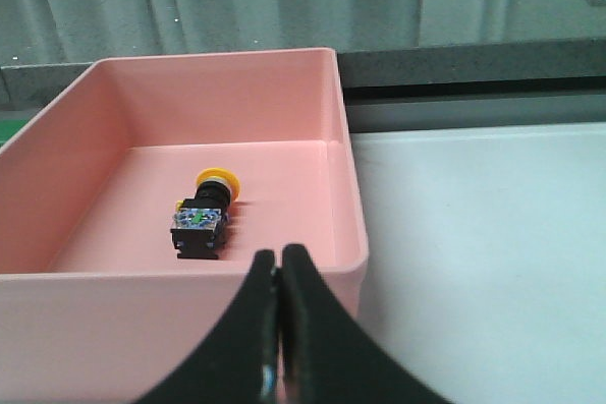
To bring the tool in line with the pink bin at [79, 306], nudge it left.
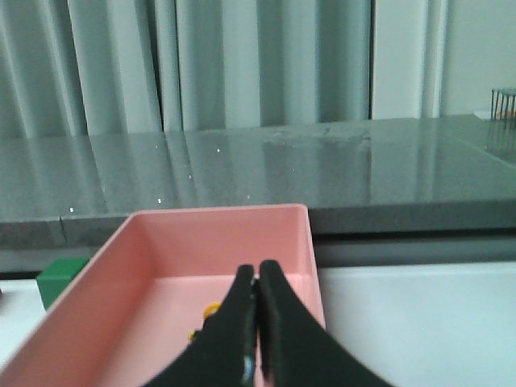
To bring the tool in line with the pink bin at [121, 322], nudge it left.
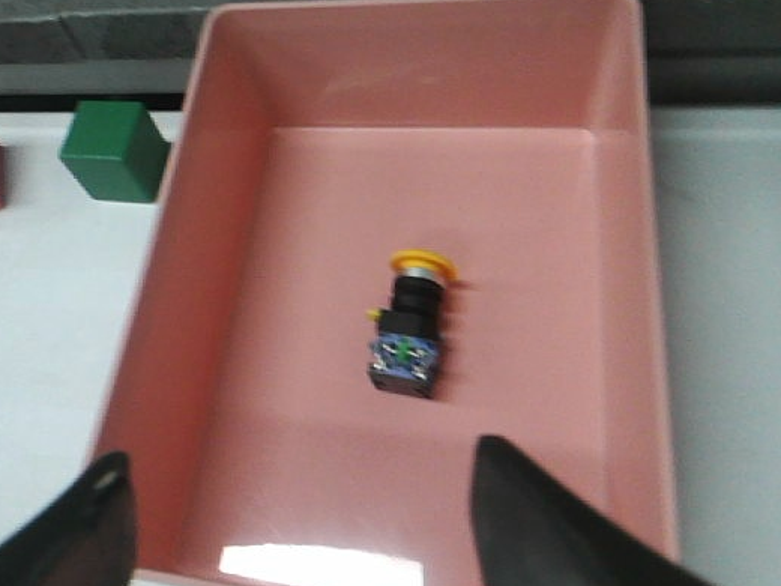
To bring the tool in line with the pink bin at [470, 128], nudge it right.
